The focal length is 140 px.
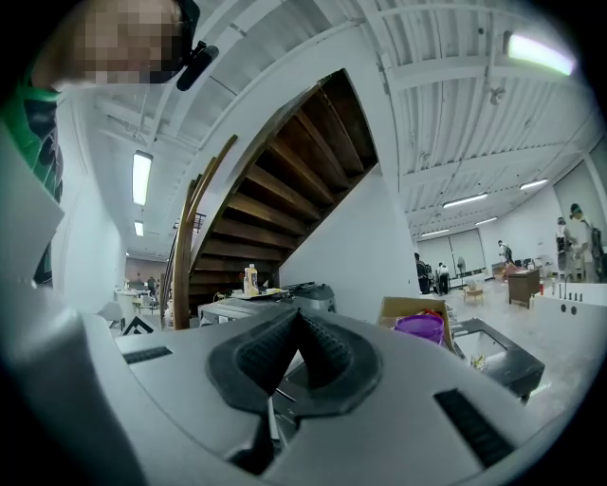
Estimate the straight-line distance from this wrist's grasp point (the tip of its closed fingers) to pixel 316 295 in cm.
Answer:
128.3

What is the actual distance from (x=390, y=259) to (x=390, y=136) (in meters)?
1.30

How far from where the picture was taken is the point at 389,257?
1.47 meters

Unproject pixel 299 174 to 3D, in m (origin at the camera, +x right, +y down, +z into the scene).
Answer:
(-0.022, -0.599, 1.239)

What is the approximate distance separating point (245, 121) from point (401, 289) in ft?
7.21

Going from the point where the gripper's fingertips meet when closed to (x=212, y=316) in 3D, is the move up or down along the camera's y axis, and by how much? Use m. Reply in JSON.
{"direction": "down", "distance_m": 0.397}

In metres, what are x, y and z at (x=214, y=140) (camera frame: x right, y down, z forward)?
(-0.792, -0.905, 1.041)

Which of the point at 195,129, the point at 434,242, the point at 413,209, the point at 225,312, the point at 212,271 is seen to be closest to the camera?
the point at 225,312

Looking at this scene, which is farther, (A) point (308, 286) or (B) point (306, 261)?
(B) point (306, 261)

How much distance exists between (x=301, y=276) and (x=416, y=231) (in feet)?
15.03

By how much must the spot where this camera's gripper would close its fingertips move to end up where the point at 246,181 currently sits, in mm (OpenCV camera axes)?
(-428, -511, 936)

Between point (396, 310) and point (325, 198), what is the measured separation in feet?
4.59

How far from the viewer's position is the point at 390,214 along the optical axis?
1.54 metres

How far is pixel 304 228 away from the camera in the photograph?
2002mm

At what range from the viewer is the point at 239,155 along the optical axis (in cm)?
125.9

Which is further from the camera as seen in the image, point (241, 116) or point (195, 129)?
point (195, 129)

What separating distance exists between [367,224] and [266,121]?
1510 millimetres

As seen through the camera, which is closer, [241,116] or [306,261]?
[241,116]

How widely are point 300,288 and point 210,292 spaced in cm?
129.2

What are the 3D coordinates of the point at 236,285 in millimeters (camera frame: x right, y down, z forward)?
(-959, 667, 1965)

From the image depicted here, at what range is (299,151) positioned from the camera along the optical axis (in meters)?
1.15

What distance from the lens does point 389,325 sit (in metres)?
0.97

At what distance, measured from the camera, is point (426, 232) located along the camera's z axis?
403.8 centimetres

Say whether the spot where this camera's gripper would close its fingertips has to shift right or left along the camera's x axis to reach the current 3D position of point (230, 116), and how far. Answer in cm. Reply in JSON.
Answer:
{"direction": "left", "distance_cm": 54.8}

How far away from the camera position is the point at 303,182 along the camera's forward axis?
1370mm

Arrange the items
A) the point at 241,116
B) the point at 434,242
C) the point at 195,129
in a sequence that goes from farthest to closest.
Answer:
1. the point at 434,242
2. the point at 195,129
3. the point at 241,116

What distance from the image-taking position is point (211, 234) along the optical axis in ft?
4.49
